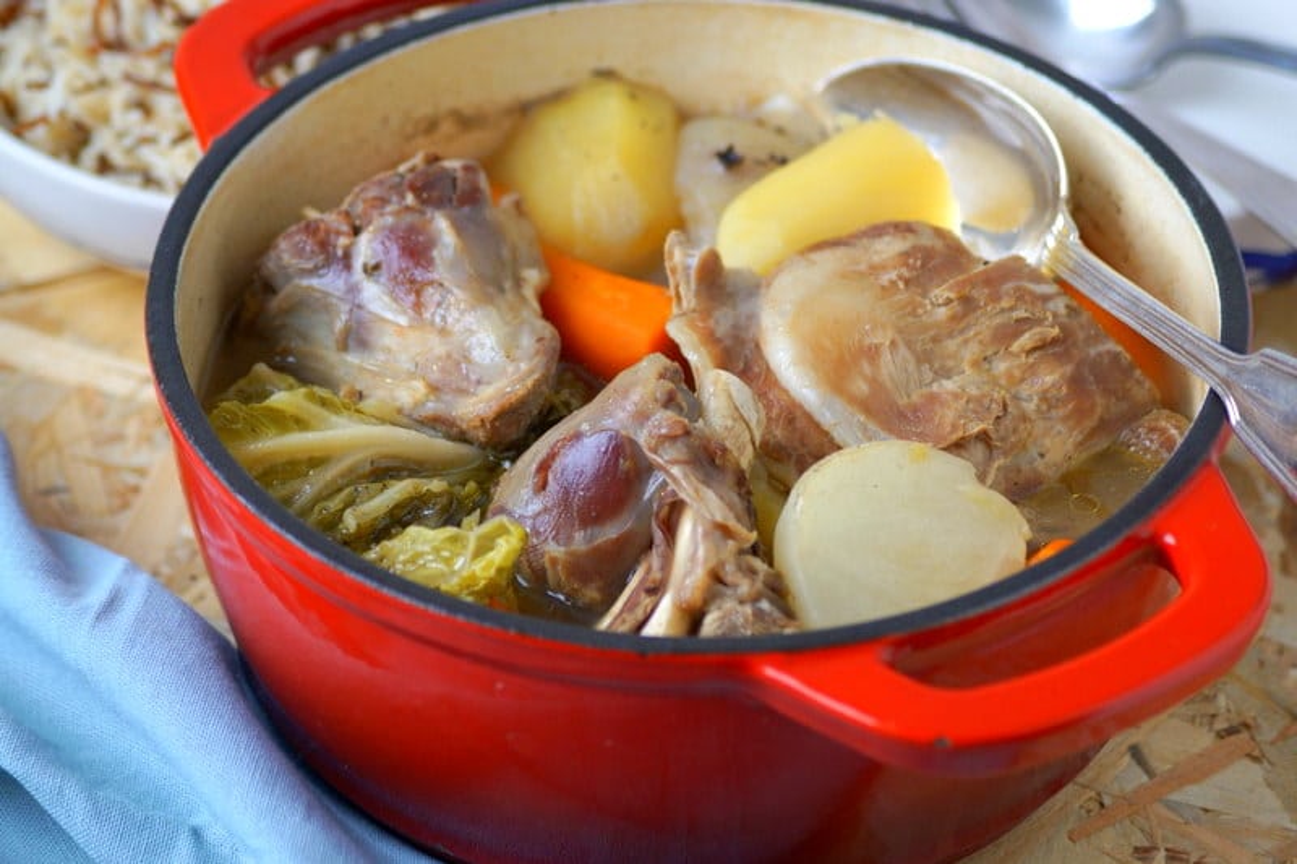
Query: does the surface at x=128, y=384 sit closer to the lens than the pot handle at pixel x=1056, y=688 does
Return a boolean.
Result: false
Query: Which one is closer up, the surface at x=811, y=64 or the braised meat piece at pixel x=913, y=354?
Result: braised meat piece at pixel x=913, y=354
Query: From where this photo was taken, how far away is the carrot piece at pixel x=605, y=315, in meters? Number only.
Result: 0.557
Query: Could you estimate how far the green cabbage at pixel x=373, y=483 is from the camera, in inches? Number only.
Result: 19.9
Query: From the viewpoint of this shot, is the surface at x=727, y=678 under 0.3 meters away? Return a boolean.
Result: false
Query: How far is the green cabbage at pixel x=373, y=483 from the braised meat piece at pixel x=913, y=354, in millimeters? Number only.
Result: 127
